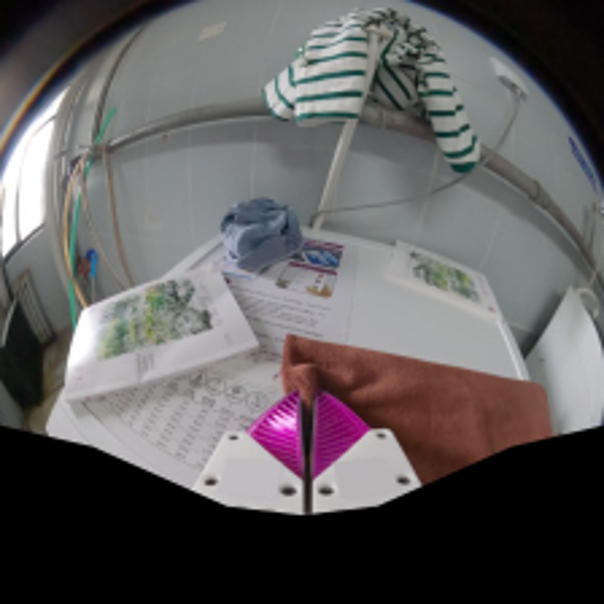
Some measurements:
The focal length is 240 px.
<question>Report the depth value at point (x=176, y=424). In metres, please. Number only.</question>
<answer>0.156</answer>
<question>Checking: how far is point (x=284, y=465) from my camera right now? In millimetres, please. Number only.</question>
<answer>77</answer>
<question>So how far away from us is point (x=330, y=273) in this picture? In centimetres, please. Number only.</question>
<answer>36.5</answer>
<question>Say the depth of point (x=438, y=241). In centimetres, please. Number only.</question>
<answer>46.6</answer>
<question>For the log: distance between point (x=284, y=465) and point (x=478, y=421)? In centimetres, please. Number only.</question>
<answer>19.0</answer>
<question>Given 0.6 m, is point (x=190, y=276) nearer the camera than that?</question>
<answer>yes</answer>
